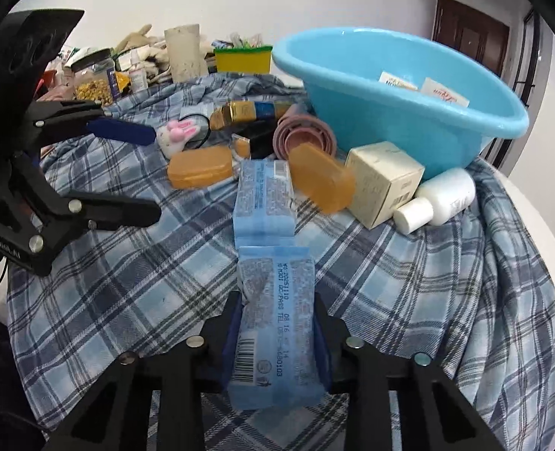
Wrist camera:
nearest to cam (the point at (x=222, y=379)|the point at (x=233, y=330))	point at (x=222, y=379)
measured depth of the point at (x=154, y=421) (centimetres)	7
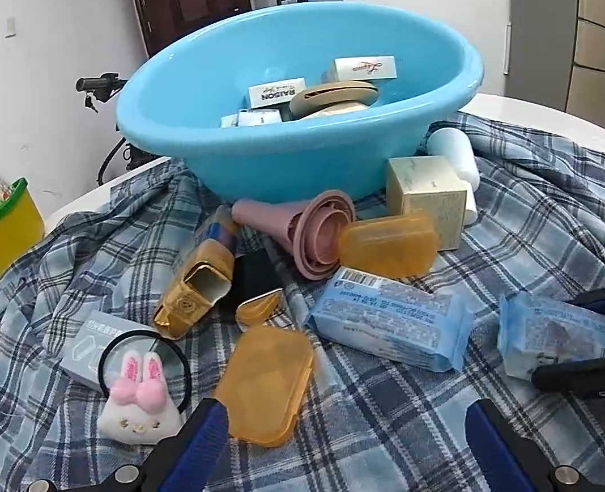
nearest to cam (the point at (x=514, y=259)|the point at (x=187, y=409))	point at (x=187, y=409)
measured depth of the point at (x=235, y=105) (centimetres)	38
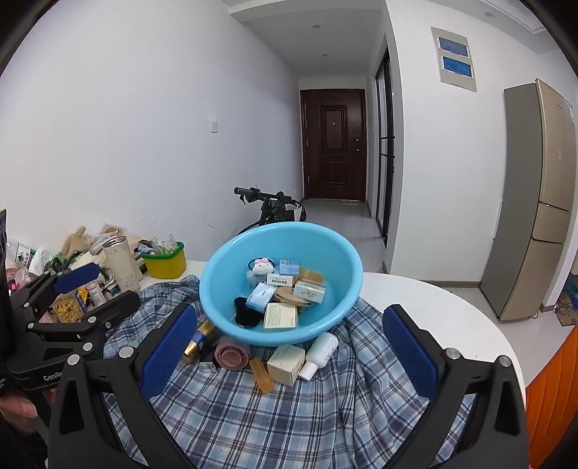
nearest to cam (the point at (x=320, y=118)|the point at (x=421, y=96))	point at (x=421, y=96)
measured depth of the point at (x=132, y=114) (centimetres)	67
